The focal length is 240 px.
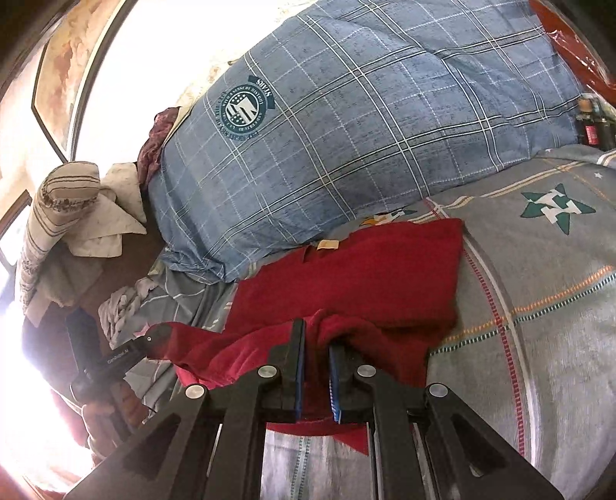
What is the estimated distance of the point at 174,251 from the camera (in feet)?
2.141

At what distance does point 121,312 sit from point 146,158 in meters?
0.495

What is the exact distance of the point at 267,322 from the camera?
333 mm

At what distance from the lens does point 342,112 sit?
34.7 cm

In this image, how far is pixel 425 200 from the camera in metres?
0.352

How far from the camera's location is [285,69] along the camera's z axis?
0.332 meters

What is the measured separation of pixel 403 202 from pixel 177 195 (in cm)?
58.6

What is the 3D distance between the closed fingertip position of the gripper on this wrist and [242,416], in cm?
7.7

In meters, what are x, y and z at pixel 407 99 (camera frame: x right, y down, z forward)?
(0.153, -0.263, 0.290)

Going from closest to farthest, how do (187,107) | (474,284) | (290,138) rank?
(474,284), (290,138), (187,107)

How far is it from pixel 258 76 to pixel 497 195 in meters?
0.468

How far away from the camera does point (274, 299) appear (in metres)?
0.362

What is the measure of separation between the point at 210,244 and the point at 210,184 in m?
0.169

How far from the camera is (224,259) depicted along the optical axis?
0.618 metres

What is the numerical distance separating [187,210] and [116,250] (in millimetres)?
288

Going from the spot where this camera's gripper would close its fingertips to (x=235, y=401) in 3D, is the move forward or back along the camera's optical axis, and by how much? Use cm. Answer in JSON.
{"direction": "back", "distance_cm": 6.7}

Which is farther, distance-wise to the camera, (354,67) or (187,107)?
(187,107)

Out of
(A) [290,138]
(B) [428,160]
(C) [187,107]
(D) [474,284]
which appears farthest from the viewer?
(C) [187,107]

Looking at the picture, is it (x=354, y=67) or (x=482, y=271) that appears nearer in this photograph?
(x=482, y=271)

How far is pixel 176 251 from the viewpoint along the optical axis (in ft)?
2.135

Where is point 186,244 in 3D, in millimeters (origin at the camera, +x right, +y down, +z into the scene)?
(-361, -53, 613)

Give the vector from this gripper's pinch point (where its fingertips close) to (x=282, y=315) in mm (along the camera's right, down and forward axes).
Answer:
(-42, 37, 191)

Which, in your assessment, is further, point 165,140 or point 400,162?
point 165,140

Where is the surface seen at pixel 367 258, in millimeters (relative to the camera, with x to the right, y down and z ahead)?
(65, -5, 277)

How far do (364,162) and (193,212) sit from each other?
1.541 feet

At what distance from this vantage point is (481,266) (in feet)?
0.645

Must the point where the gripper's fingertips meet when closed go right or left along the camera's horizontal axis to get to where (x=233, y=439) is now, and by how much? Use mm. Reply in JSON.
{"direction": "left", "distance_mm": 22}
